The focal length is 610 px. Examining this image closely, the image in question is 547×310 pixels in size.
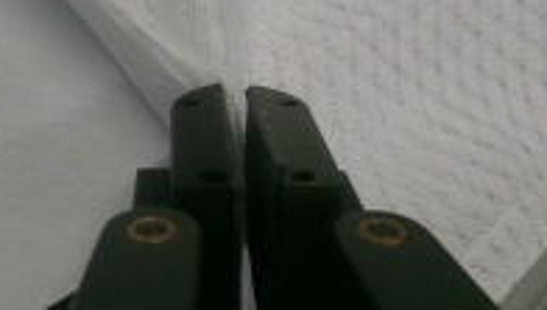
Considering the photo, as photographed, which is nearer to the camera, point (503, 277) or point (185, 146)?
point (185, 146)

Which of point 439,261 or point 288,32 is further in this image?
point 288,32

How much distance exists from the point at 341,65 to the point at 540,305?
0.210 feet

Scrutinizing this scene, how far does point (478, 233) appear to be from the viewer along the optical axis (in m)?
0.13

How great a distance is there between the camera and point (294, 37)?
0.419ft

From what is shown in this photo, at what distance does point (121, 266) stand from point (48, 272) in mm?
40

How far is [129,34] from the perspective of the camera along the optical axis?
106 millimetres

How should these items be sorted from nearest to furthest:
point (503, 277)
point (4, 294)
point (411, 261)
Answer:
point (411, 261)
point (4, 294)
point (503, 277)

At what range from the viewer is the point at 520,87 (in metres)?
0.16

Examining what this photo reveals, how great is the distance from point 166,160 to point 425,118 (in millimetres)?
68

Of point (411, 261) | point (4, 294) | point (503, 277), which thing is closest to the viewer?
point (411, 261)

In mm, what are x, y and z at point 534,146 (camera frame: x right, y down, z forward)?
(59, -2, 148)

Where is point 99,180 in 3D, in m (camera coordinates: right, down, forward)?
(-0.032, 0.005, 0.109)

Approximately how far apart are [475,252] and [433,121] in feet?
0.11

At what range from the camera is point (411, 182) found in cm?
13.7

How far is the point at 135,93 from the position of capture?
0.10 m

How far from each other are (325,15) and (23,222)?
8.1 centimetres

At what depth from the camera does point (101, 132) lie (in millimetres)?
112

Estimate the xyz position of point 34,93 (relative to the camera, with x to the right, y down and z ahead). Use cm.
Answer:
(-4.5, -1.2, 10.9)

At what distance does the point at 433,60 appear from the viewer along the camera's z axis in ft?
0.49

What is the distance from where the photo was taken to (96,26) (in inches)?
4.09

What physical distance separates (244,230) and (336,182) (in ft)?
0.07
